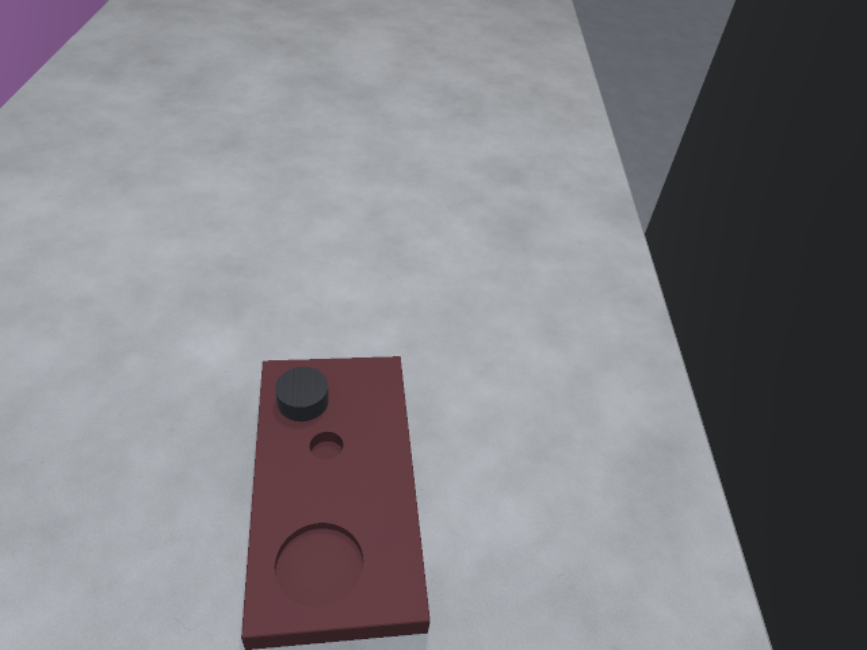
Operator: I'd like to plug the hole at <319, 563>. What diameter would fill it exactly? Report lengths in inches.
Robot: 1.5 inches
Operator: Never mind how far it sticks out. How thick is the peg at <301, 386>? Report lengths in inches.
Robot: 1.1 inches
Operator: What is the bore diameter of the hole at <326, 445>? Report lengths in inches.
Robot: 0.7 inches
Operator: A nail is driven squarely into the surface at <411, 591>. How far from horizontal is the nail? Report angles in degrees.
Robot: 90 degrees
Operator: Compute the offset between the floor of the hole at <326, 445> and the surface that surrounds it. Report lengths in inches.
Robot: 0.3 inches
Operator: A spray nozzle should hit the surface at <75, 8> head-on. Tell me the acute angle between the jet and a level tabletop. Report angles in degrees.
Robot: 0 degrees
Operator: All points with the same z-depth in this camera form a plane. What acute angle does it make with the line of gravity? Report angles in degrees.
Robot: 45 degrees
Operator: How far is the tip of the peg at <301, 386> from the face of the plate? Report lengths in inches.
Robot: 0.5 inches
